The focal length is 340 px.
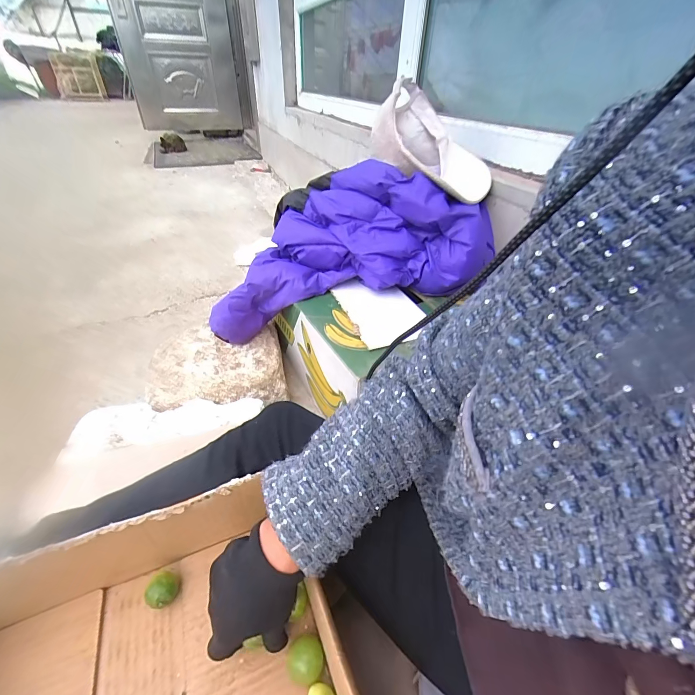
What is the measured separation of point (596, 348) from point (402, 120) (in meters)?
0.707

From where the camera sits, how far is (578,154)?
17.6 cm

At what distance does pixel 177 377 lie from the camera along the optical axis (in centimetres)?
67.3

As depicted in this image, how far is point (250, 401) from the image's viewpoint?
623mm

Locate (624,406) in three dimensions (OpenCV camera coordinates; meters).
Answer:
(0.127, 0.027, 0.155)

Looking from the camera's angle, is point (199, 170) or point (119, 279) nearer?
point (119, 279)

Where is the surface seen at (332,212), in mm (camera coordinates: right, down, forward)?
(-27, -250, 628)

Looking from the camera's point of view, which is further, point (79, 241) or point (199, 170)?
point (199, 170)

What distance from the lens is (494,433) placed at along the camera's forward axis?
0.201 m

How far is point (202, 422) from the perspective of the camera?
1.896 ft

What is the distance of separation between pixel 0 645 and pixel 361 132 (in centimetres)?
134.0

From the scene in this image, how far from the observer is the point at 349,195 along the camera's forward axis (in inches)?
24.66

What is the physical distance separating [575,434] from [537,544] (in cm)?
7.3

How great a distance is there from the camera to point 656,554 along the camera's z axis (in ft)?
0.451

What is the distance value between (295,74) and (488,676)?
2.337 m

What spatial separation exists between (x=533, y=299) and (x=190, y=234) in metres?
1.574

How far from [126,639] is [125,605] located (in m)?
0.033

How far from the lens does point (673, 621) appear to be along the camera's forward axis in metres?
0.129

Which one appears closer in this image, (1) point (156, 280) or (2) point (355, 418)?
(2) point (355, 418)

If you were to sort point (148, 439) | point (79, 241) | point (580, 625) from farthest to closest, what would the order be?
1. point (79, 241)
2. point (148, 439)
3. point (580, 625)

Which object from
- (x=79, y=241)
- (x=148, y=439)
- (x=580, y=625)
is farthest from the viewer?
(x=79, y=241)

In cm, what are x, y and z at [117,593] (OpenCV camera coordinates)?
(-25.8, 27.6, 38.0)

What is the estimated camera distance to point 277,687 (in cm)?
32.5
